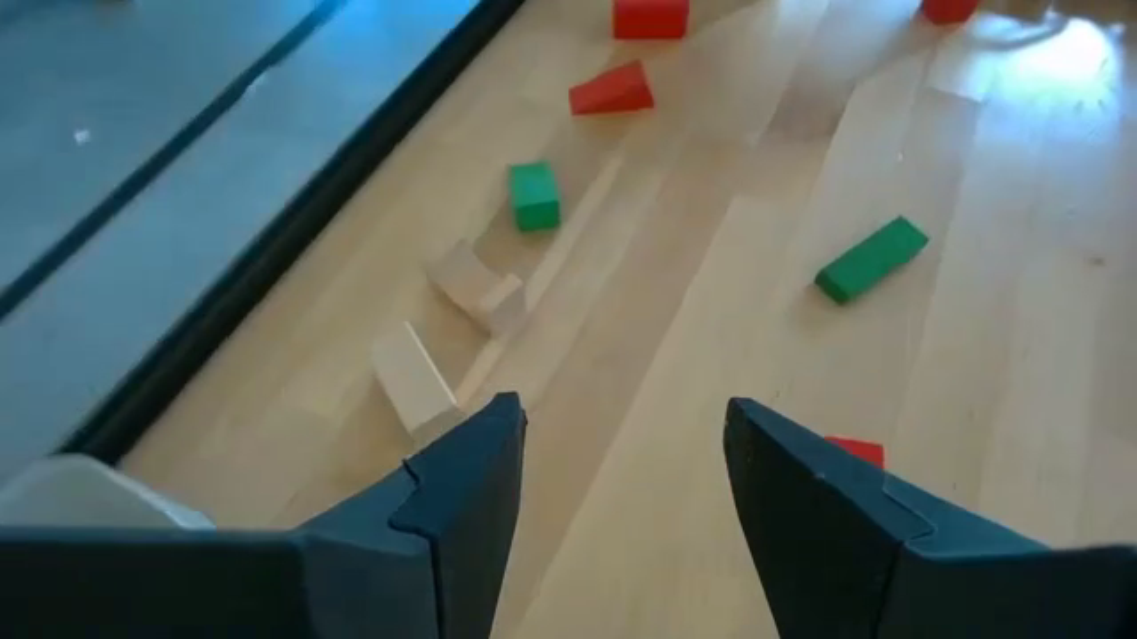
In this photo, the way the red block at (617,91) must go, left or right, to reach the long green block at (885,251) is right.
The vertical direction in the picture that takes the red block at (617,91) to the small green cube at (535,196) is down.
To reach the long green block at (885,251), the small green cube at (535,196) would have to move horizontally in the image, toward the right.
Vertical direction in the photo, the red block at (617,91) to the long green block at (885,251): down.
